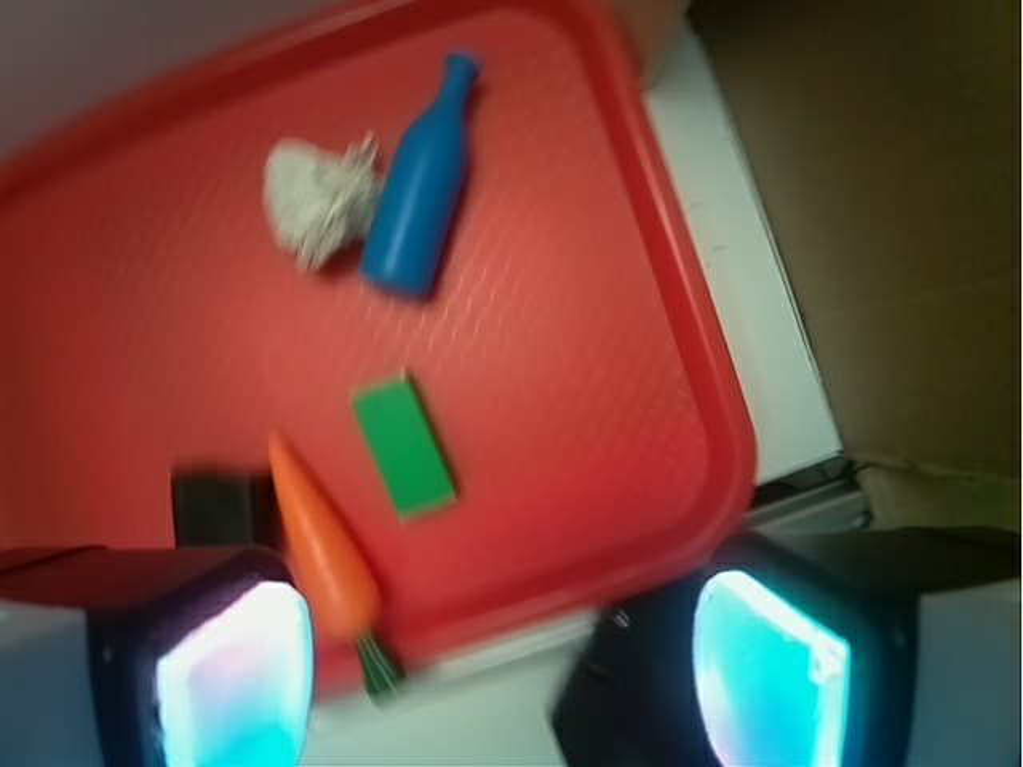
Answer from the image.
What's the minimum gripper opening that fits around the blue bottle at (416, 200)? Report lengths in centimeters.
Approximately 3.4 centimeters.
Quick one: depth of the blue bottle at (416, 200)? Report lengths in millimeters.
I'd say 241 millimeters.
